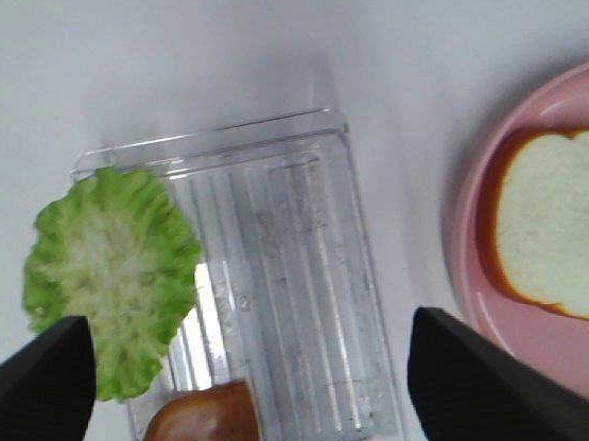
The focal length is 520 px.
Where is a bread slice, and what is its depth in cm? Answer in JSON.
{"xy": [533, 203], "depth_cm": 27.4}
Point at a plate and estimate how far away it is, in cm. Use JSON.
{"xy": [550, 340], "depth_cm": 29.8}
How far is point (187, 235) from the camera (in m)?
0.292
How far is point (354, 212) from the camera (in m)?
0.297
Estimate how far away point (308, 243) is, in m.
0.297
